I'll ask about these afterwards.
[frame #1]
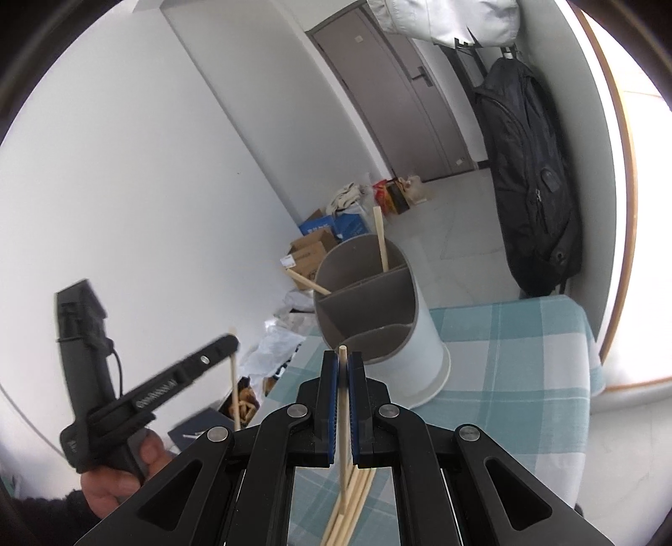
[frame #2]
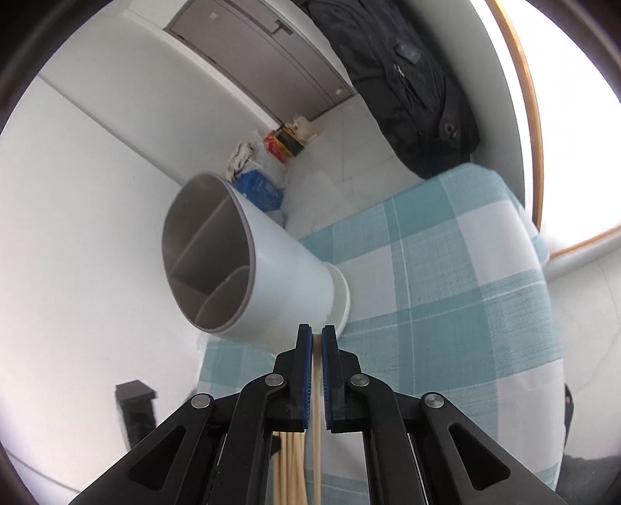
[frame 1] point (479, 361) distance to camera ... 27.1 cm
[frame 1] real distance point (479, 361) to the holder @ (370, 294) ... 15.7 cm
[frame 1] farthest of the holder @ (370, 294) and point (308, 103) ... Point (308, 103)
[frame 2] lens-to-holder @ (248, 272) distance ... 15.7 cm
